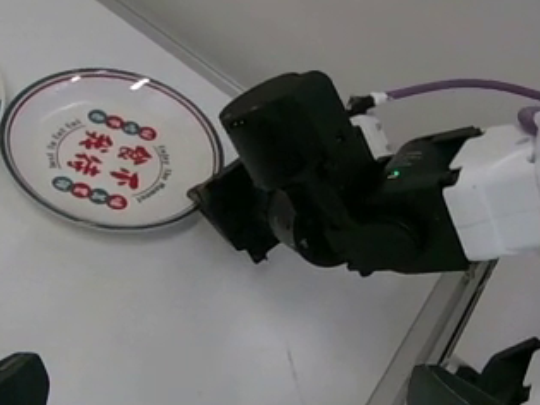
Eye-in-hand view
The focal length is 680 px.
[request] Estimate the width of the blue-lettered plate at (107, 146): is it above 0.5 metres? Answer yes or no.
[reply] No
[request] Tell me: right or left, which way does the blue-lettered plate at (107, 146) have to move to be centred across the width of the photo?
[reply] Right
